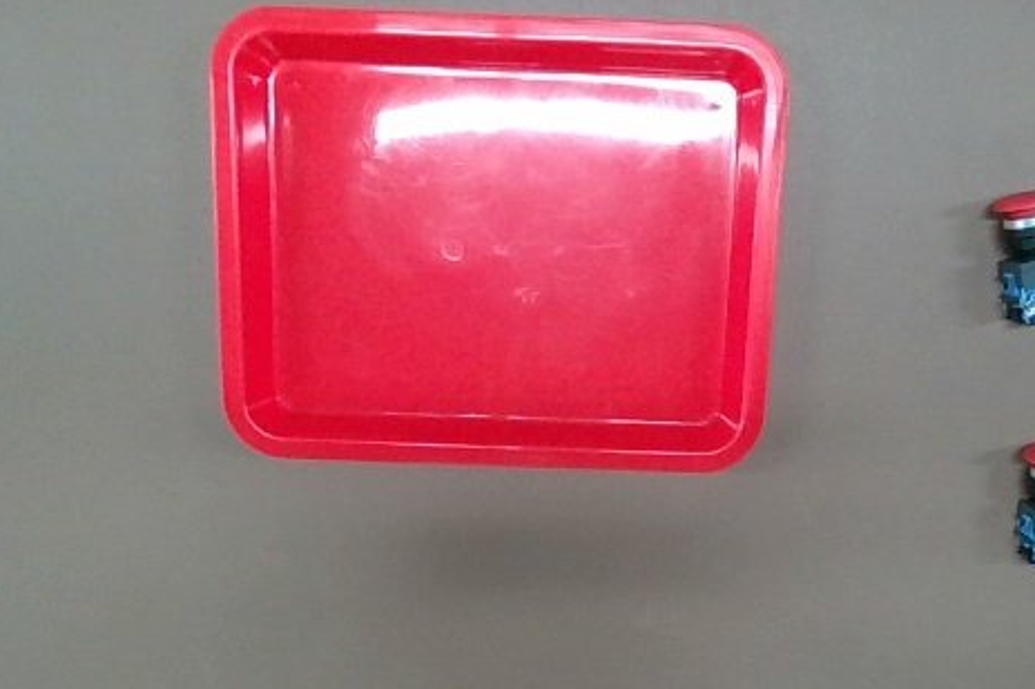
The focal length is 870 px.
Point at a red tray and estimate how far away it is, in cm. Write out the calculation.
Location: (755, 230)
Endpoints: (218, 229), (777, 252)
Size in the image = √((777 - 218)² + (252 - 229)²) = 559 px
Real size ≈ 33.0 cm
Distance = focal length · real size / size in the image = 870 · 33.0 / 559 = 51.4 cm
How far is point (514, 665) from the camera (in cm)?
58.7
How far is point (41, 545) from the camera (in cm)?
56.8
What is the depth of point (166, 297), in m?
0.54
